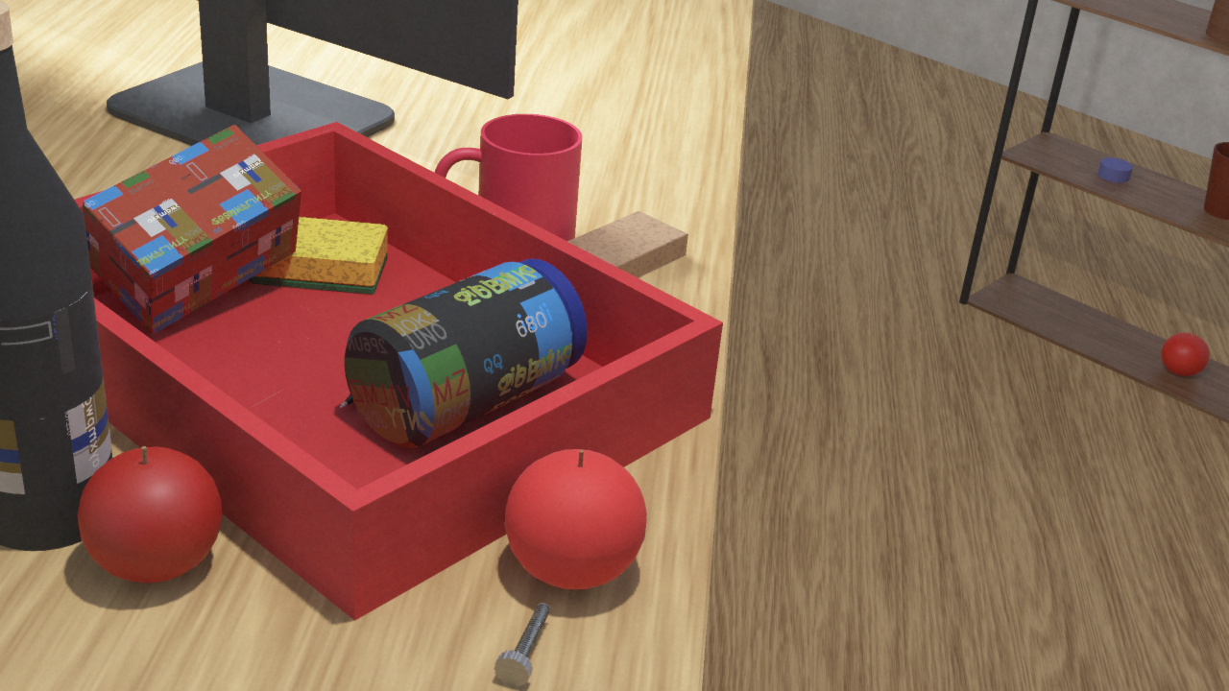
The estimated depth of the box seen at (635, 243) from the camera is 1.170 m.
The sponge seen at (331, 257) lies at a distance from the jar seen at (464, 350) of about 0.218 m.
Seen from the camera, the spot at (1086, 83) lies at a depth of 3.517 m.
For the sponge seen at (331, 257) versus the jar seen at (464, 350), the deeper object is the sponge.
From the viewpoint of this photo, the spot at (43, 354) is 0.778 m away.
From the box seen at (635, 243) to the spot at (927, 652) it is 0.952 m.
Going straight from the spot at (203, 310) to the spot at (43, 354) covers 0.289 m.
